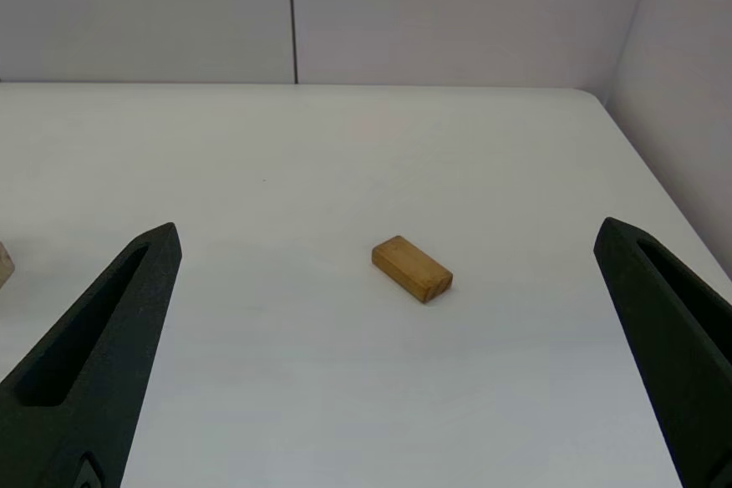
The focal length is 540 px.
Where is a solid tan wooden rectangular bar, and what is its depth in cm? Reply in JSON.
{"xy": [425, 279], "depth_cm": 38.5}
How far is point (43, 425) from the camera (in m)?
0.071
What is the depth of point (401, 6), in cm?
60.4
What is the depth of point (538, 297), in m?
0.390
